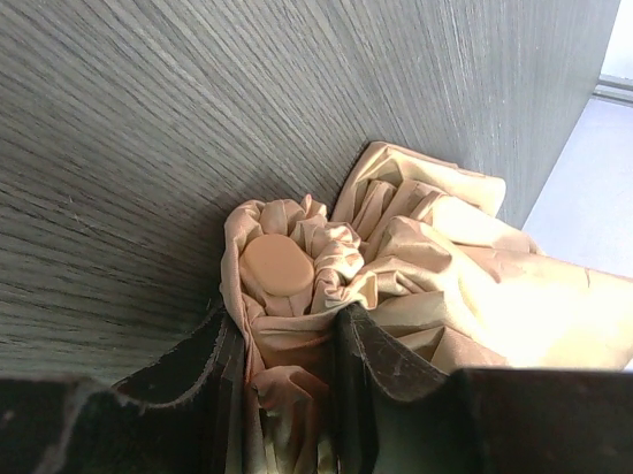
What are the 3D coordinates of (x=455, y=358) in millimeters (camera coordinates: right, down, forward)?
(45, 39, 147)

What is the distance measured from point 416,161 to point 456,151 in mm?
106

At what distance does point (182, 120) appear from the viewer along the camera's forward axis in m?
0.107

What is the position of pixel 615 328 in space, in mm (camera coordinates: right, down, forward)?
(131, 40, 199)

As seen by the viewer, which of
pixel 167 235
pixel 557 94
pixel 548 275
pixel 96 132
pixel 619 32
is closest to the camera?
pixel 96 132

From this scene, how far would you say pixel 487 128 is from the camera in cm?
32.4

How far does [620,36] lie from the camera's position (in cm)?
69.5

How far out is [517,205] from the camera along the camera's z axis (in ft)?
1.877

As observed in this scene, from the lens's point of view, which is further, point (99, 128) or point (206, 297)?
point (206, 297)

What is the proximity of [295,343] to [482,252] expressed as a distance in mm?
106

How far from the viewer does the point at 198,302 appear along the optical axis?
0.138 metres

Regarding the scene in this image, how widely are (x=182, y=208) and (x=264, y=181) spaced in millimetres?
32

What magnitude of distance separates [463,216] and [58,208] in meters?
0.150

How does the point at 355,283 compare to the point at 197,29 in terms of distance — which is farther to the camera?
the point at 355,283

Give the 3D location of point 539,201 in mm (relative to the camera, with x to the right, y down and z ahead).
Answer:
(375, -59, 771)

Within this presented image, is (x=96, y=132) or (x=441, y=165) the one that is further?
(x=441, y=165)

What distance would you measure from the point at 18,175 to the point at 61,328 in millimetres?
38

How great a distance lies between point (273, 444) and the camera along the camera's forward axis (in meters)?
0.103

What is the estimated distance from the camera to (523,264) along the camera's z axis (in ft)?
0.627

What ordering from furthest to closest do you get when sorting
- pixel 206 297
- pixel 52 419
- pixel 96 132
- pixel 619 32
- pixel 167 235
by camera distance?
1. pixel 619 32
2. pixel 206 297
3. pixel 167 235
4. pixel 96 132
5. pixel 52 419

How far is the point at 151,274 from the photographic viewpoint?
0.118 meters

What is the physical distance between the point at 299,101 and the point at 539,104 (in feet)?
1.216

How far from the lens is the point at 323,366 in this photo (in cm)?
11.8
